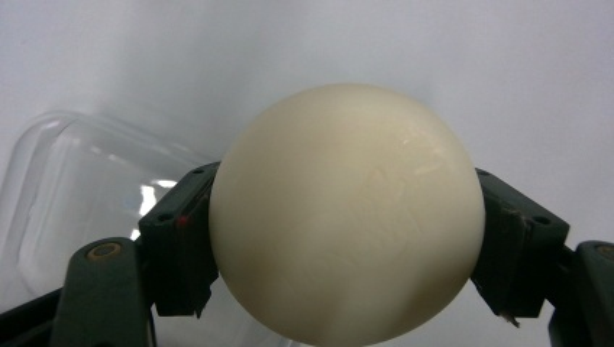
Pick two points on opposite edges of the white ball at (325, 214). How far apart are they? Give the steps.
Physical size ~ 6.4 cm
Edges: (210, 214), (484, 214)
Size in pixels = 484 - 210 = 274 px
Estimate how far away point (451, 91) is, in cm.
13.7
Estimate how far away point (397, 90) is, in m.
0.138
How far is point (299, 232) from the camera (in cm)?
6.9
